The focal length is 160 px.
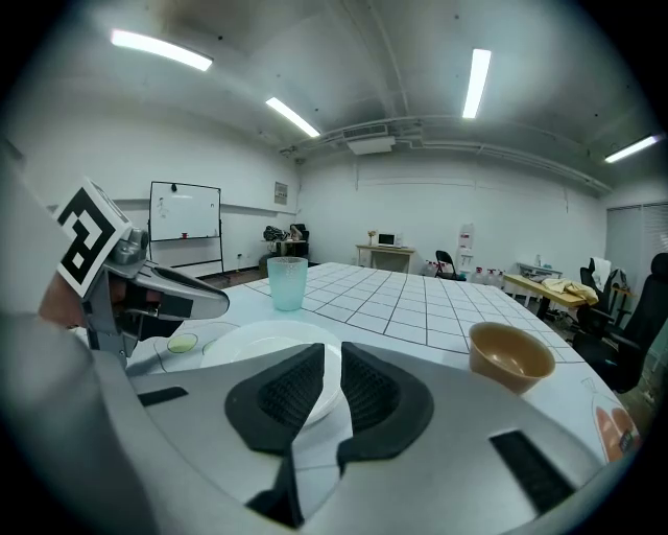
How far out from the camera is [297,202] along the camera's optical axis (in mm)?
4490

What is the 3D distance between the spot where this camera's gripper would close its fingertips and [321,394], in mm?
68

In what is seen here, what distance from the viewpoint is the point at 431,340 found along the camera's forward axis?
212 millimetres

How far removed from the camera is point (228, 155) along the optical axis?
2.458m

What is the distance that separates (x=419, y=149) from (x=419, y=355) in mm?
4090

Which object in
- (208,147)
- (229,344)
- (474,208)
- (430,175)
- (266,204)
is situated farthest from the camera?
(266,204)

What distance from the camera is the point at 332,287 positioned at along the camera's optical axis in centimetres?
45.3

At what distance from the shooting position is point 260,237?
144.69 inches

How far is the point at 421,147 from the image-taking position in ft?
7.905

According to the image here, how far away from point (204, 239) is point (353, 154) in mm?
3874

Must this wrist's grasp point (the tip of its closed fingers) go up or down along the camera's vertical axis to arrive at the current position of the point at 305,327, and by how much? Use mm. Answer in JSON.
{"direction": "down", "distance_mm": 43}

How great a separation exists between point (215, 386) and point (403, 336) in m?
0.247

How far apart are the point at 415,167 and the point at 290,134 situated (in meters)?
2.940

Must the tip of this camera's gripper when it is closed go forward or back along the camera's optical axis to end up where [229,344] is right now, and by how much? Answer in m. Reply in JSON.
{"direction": "forward", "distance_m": 0.061}

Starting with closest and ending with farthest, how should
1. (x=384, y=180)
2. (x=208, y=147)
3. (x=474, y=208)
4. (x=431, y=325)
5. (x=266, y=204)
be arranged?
(x=431, y=325) → (x=208, y=147) → (x=474, y=208) → (x=384, y=180) → (x=266, y=204)

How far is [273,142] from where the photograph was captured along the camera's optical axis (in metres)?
3.108

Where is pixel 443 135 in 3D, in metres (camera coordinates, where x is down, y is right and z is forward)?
(-2.536, 2.203, 2.180)

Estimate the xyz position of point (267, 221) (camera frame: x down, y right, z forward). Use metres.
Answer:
(-1.102, -1.588, 3.762)

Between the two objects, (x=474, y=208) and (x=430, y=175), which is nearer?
(x=474, y=208)

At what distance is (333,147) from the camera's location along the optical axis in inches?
138.87

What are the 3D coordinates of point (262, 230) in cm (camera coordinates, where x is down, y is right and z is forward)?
(-84.7, -168.4, 368.7)

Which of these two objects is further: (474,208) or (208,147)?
(474,208)

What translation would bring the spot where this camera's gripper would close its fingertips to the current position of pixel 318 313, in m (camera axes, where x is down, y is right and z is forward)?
(0.042, -0.016, 0.188)

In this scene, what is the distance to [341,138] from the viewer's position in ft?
9.586

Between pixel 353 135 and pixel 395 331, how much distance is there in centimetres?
354.0

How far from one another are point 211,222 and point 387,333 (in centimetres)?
321.4

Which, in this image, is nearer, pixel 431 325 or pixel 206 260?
pixel 431 325
